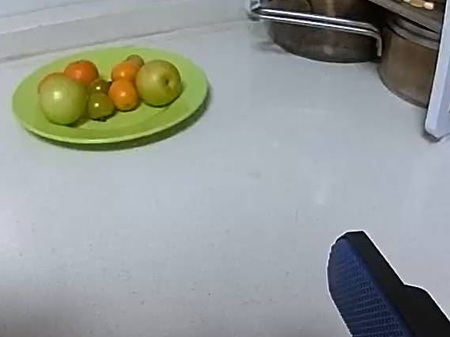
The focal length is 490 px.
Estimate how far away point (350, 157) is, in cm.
43.0
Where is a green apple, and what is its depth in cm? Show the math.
Position in the image: (63, 99)
Edges: (38, 91), (85, 108)
Apparent size = √((85 − 38)² + (108 − 91)²) = 50 px
Physical size ≈ 5.2 cm
Distance = focal length × physical size / apparent size = 490 × 5.2 / 50 = 51.0 cm
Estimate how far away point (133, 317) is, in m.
0.294
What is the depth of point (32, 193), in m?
0.416
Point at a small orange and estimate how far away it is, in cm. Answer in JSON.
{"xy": [125, 96], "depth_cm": 51.4}
